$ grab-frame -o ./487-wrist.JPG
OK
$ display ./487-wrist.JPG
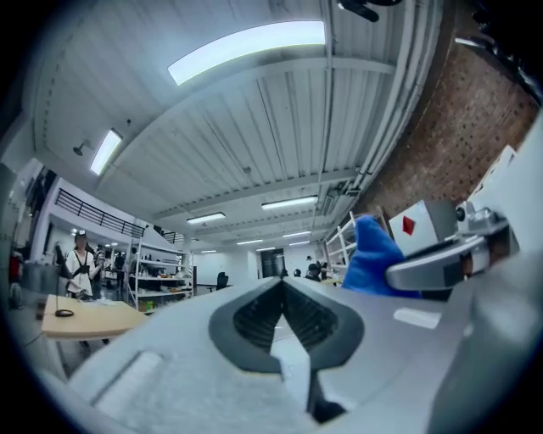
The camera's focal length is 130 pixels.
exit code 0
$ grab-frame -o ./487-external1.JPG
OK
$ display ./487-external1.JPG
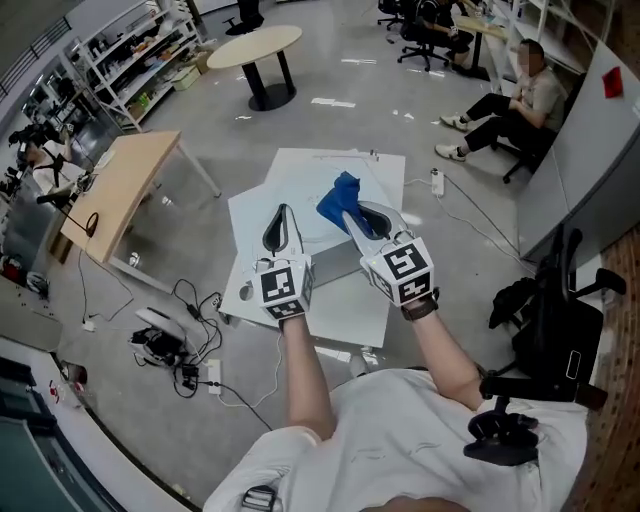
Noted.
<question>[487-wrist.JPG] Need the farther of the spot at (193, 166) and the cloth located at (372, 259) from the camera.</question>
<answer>spot at (193, 166)</answer>
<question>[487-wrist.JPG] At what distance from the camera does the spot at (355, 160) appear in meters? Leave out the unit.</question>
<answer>2.05</answer>
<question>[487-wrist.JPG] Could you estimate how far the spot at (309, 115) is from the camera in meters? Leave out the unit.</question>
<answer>1.29</answer>
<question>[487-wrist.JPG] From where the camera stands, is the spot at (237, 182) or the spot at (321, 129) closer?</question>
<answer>spot at (321, 129)</answer>
